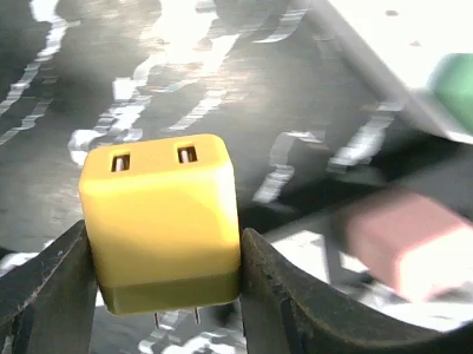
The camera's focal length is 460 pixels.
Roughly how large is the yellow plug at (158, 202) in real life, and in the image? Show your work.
True size: about 4.8 cm
Opposite edges: (151, 140), (171, 308)
Apparent size = sqrt((171 - 151)^2 + (308 - 140)^2) = 169 px
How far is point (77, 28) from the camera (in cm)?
19.5
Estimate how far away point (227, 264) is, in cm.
12.7
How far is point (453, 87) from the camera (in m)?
0.20
